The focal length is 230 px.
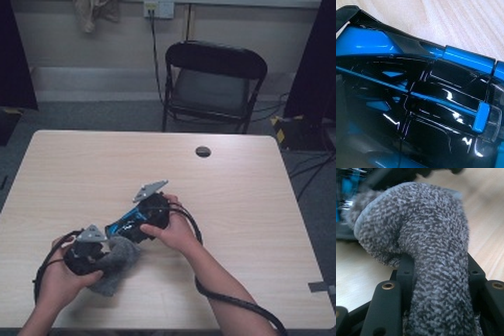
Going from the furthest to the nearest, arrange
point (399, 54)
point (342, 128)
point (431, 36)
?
point (431, 36) → point (399, 54) → point (342, 128)

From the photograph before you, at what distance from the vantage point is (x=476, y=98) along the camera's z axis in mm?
89

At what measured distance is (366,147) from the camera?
8.6 cm

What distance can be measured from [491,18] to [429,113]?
0.291 ft

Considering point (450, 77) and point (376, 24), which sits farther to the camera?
point (376, 24)

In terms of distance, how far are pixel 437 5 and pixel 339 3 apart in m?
0.07

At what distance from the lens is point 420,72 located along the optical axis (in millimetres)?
96

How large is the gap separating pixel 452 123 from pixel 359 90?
0.128 feet

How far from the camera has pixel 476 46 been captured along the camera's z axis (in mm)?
136

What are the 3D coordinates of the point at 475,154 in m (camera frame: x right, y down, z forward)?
(0.020, 0.026, 0.084)

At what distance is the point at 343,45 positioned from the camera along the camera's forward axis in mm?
110

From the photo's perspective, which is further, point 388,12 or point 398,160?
point 388,12

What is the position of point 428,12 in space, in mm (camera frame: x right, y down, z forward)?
(6, -50, 153)

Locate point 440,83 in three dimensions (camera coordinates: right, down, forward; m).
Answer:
(0.009, -0.001, 0.093)

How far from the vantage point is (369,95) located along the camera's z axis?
9.2 centimetres

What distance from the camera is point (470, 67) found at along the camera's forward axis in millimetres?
98

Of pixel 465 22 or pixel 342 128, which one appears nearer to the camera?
pixel 342 128

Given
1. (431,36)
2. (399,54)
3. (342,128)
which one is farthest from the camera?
(431,36)

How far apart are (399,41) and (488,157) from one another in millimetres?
64

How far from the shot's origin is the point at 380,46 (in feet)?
0.35

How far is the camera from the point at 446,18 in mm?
149
